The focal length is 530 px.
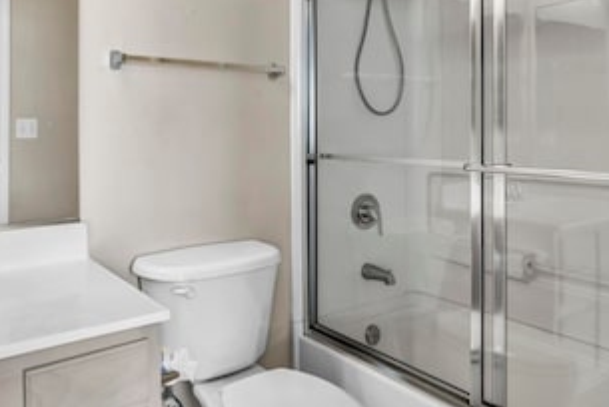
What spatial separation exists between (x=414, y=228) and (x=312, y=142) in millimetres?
490

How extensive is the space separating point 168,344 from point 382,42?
52.1 inches

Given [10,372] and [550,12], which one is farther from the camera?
[550,12]

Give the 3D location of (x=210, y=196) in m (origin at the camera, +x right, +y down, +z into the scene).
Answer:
(-0.33, -0.03, 1.80)

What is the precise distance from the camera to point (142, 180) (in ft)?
5.33

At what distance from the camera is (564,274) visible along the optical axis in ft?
6.24

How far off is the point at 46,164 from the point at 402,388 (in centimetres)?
127

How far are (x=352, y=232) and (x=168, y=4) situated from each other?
1098 millimetres

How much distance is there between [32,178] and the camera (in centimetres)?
140

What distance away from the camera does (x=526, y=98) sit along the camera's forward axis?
1.78 metres

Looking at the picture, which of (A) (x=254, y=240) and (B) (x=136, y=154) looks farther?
(A) (x=254, y=240)

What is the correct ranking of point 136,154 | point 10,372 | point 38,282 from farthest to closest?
point 136,154 → point 38,282 → point 10,372

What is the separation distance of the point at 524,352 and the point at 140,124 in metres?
1.32

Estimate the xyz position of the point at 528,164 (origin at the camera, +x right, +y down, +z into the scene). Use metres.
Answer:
(0.65, -0.13, 1.73)

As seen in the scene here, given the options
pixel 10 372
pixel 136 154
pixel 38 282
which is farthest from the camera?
pixel 136 154

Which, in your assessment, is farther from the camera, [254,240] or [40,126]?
[254,240]

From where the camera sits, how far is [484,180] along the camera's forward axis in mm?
1654

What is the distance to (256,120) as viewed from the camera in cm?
189

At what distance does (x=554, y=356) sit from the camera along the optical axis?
1821 millimetres

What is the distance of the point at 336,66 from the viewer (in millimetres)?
2054

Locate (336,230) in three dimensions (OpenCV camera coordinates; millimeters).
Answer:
(104, 90, 2136)

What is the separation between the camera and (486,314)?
1.71 meters

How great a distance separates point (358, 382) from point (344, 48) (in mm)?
1190
